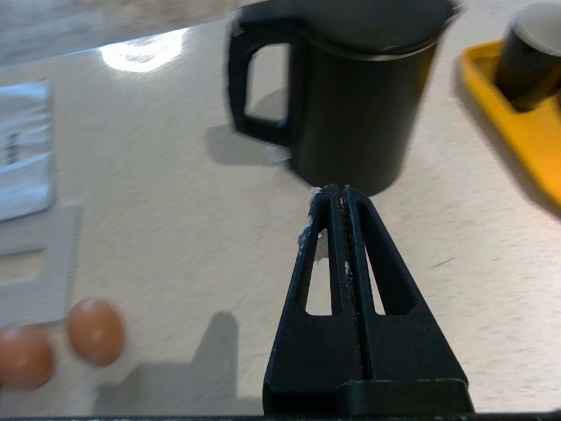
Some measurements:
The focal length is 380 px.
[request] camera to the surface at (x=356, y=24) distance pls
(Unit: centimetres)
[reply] The surface at (x=356, y=24) appears at a camera distance of 25.6 centimetres.
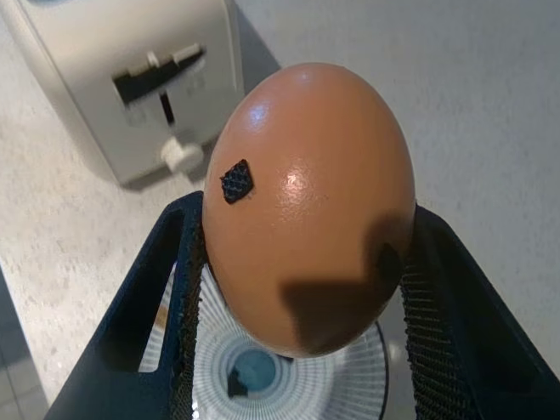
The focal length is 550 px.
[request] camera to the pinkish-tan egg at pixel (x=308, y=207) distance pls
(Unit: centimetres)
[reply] The pinkish-tan egg at pixel (x=308, y=207) appears at a camera distance of 9.2 centimetres.
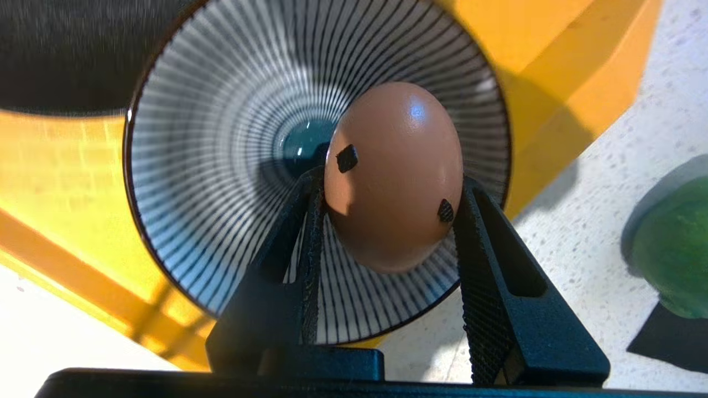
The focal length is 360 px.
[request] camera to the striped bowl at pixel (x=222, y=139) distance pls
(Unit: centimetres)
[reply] The striped bowl at pixel (x=222, y=139) appears at a camera distance of 12.0 centimetres.
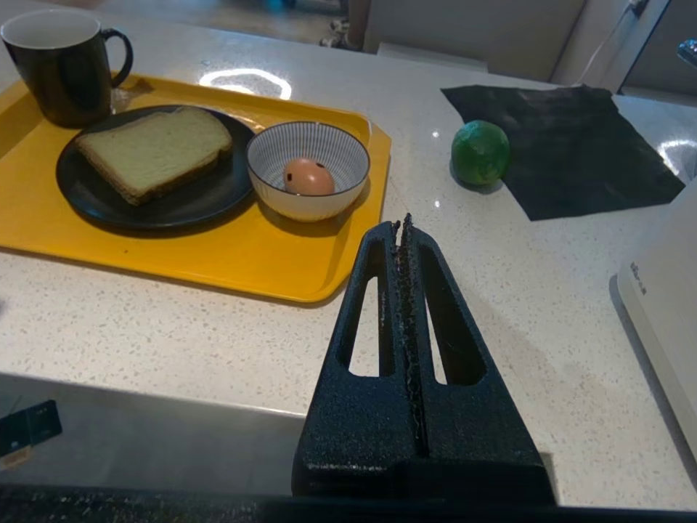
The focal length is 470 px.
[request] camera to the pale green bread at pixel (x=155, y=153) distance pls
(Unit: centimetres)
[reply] The pale green bread at pixel (x=155, y=153) appears at a camera distance of 47.4 centimetres.
